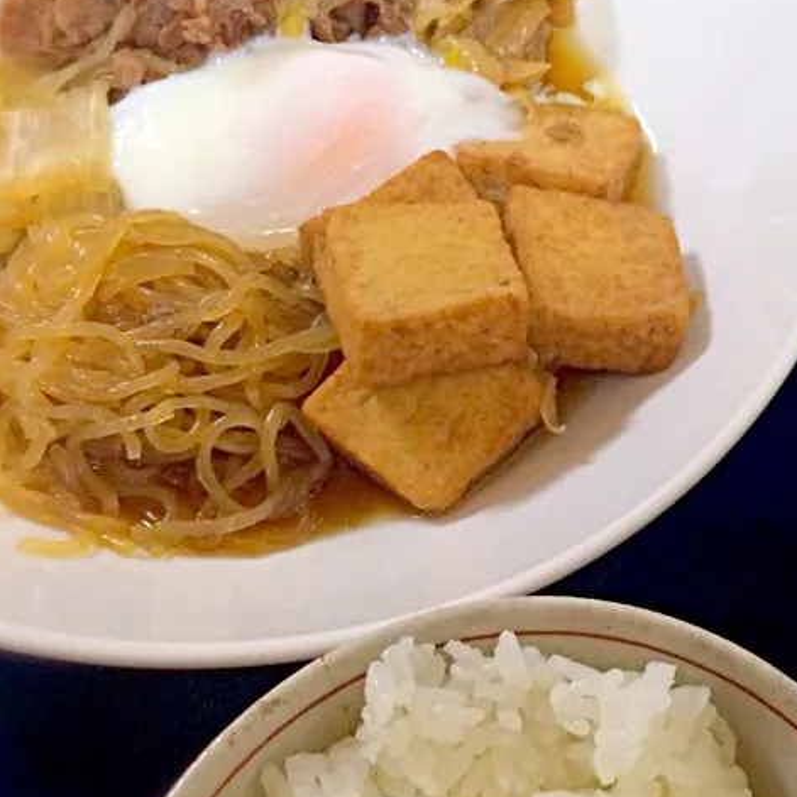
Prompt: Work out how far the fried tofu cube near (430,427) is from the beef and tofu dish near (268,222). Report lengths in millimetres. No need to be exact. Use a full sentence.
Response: Taking depth into account, the fried tofu cube near (430,427) and the beef and tofu dish near (268,222) are 73 mm apart.

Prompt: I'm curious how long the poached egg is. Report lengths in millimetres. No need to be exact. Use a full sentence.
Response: The length of the poached egg is about 85 mm.

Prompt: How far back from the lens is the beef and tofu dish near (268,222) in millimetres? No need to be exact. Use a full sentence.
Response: Relative to the camera, the beef and tofu dish near (268,222) sits at a depth of 351 mm.

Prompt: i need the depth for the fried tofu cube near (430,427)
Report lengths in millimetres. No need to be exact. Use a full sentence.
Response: The range from the camera to the fried tofu cube near (430,427) is 308 mm.

